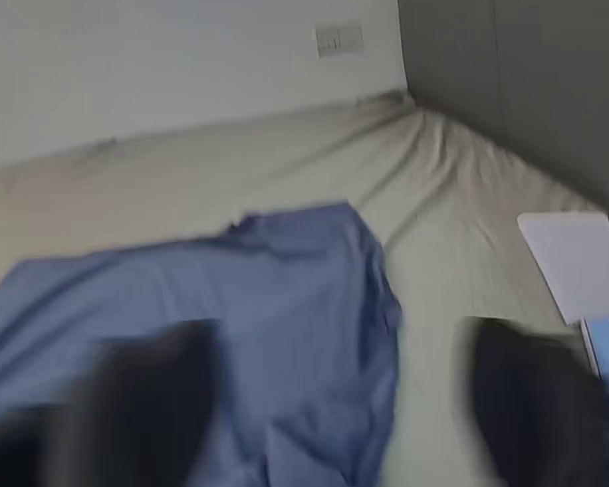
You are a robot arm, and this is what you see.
Which lies at the greater depth: the spot at column 223, row 225 or the spot at column 74, row 14?
spot at column 74, row 14

How far off is the spot at column 513, row 299 from the spot at column 223, row 225? Answer in centimeters.
47.7

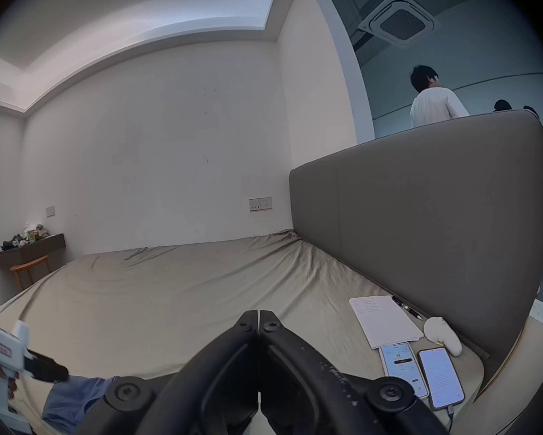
Which lies at the greater depth: the spot at column 392, row 251 or the spot at column 132, row 228?
spot at column 132, row 228

How far off is the spot at column 392, row 251 from the spot at column 363, row 346? Answer in centimeters.
30.1

